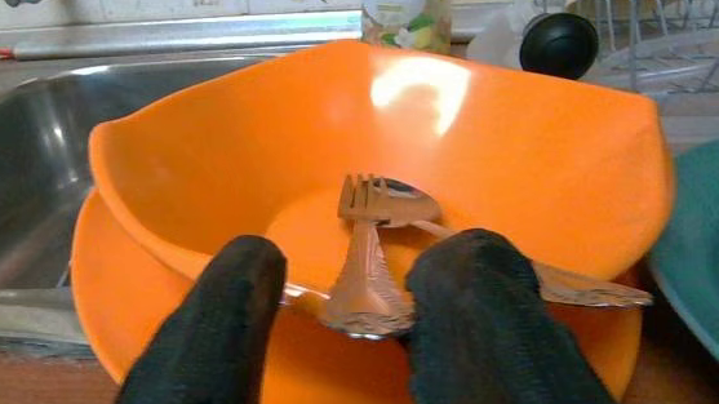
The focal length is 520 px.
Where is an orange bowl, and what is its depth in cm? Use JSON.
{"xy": [319, 125], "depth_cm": 26.4}
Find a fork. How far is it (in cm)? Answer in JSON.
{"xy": [362, 315], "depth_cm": 10.2}
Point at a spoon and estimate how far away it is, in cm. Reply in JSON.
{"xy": [407, 208], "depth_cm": 22.4}
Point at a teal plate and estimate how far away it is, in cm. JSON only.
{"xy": [686, 251], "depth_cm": 17.5}
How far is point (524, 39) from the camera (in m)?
0.35
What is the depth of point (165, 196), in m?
0.19
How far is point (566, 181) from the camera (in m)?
0.20
